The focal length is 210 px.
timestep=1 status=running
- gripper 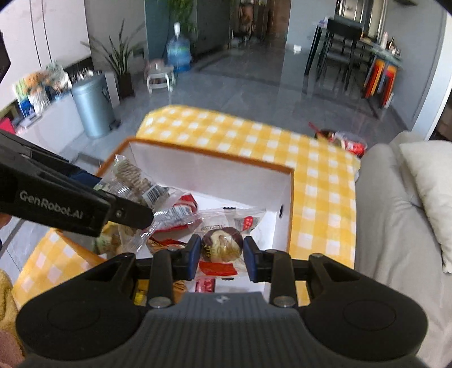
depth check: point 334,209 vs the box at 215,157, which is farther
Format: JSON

{"value": "point 334,209"}

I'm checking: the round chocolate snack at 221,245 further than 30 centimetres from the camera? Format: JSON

{"value": false}

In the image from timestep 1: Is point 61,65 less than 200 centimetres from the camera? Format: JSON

{"value": true}

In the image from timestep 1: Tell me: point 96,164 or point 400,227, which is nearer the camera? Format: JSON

{"value": "point 400,227"}

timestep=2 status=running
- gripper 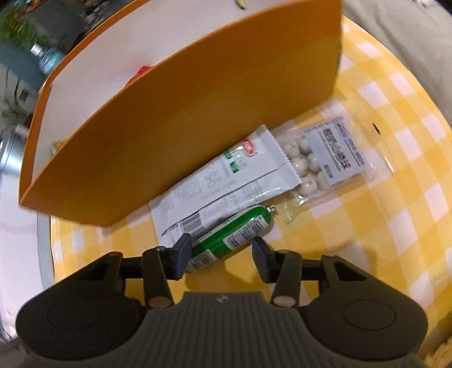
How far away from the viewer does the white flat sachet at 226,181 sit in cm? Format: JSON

{"value_cm": 17.4}

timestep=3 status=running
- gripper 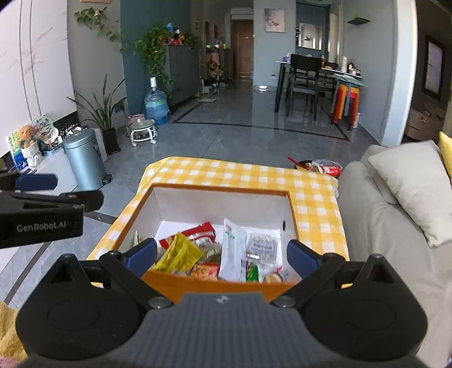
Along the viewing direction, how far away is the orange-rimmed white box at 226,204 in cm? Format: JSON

{"value_cm": 45.3}

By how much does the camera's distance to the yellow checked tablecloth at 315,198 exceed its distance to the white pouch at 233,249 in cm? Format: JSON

{"value_cm": 19.0}

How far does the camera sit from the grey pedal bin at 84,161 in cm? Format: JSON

{"value_cm": 117.6}

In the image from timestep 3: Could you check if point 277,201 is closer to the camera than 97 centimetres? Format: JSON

{"value": true}

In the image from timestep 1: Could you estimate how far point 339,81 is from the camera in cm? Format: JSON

{"value_cm": 231.0}

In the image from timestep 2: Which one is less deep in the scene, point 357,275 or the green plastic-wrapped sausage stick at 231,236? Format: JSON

{"value": "point 357,275"}

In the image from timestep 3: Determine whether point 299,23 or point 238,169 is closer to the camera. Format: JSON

{"value": "point 238,169"}

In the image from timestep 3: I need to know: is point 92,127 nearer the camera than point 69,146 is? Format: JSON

{"value": false}

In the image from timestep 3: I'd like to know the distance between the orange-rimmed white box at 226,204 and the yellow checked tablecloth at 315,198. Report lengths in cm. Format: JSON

{"value_cm": 29.4}

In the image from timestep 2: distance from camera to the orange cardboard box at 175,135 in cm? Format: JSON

{"value_cm": 14.2}

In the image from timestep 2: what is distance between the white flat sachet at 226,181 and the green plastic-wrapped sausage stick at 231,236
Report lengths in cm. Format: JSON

{"value_cm": 4.7}

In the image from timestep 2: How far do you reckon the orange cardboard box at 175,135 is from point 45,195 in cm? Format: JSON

{"value_cm": 11.6}

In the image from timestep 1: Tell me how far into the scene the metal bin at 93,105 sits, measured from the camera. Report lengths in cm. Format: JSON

{"value_cm": 107.4}

